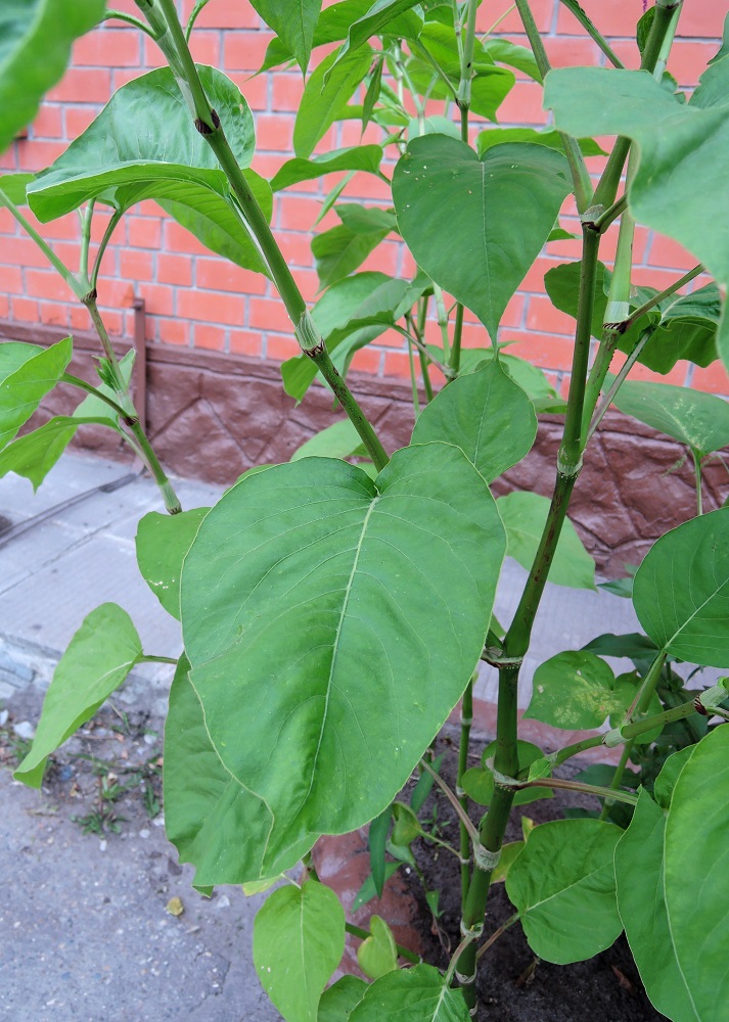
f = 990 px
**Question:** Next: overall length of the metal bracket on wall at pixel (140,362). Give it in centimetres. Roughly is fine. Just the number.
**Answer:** 44

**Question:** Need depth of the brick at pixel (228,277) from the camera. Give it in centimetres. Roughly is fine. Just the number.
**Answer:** 322

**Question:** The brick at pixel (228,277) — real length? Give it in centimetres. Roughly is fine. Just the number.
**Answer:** 23

